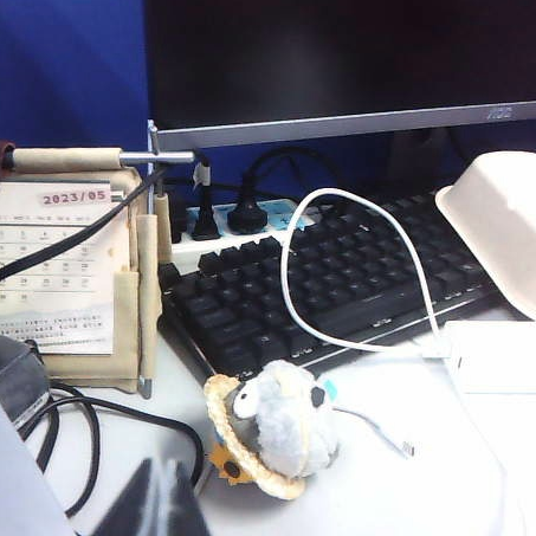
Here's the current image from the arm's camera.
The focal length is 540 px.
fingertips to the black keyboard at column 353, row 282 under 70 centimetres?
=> Yes
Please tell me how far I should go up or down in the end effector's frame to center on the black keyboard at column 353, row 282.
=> Down 14.2 centimetres
